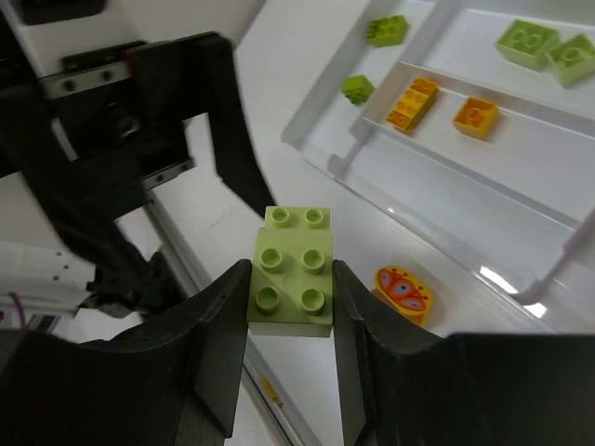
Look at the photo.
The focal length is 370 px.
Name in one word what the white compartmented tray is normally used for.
Sorting
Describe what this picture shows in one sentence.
A black gripper holds a light green studded toy brick above a white surface, with another robot gripper on the left and a white divided tray of green and orange bricks behind.
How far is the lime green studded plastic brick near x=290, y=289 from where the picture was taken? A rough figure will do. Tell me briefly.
Approximately 0.14 metres.
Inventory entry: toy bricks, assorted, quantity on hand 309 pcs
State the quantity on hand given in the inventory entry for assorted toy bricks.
309 pcs
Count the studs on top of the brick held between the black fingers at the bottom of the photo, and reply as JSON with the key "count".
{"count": 6}
